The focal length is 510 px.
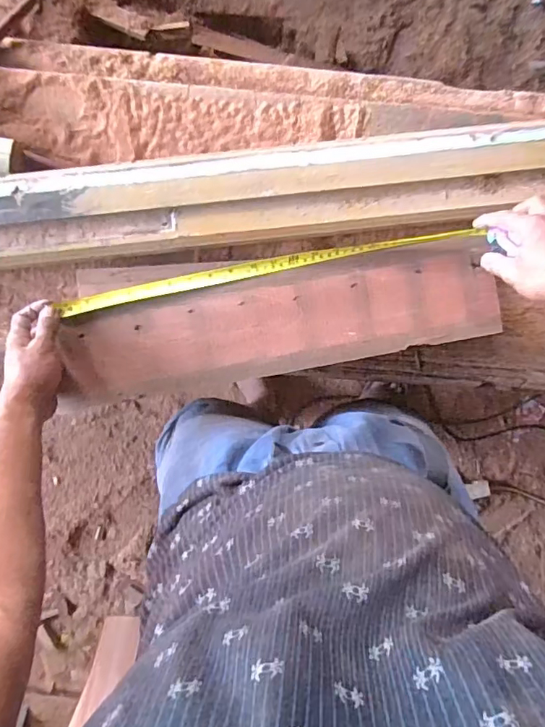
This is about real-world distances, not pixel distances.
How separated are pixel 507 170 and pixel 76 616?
152.6cm

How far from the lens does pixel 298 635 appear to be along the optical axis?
247 mm

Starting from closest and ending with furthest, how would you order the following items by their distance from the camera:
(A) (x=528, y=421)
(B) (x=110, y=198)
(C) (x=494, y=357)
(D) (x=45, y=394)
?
(D) (x=45, y=394) → (B) (x=110, y=198) → (C) (x=494, y=357) → (A) (x=528, y=421)

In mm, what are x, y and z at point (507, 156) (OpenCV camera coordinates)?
(298, -262, 644)

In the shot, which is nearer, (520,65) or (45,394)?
(45,394)

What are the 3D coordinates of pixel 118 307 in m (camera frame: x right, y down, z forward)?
(-0.189, -0.069, 0.624)

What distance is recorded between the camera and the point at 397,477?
39.8 cm

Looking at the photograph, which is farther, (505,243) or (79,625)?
(79,625)

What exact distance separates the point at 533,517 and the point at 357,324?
128.7 cm

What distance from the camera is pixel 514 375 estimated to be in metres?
0.75

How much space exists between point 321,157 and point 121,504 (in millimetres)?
1119

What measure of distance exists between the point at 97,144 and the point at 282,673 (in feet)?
2.21

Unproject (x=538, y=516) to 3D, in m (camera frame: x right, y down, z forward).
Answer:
(0.825, 0.475, 1.581)

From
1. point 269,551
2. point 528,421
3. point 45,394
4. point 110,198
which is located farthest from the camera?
point 528,421

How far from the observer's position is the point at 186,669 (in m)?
0.24

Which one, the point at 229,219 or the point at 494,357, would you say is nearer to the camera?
the point at 229,219

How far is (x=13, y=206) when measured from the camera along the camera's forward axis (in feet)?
2.05

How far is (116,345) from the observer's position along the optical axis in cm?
63.3

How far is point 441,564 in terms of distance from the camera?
1.010ft

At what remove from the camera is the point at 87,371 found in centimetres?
64.1

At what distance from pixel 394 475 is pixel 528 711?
0.21m

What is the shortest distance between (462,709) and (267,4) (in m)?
1.05

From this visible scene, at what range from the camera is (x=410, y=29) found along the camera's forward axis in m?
1.50
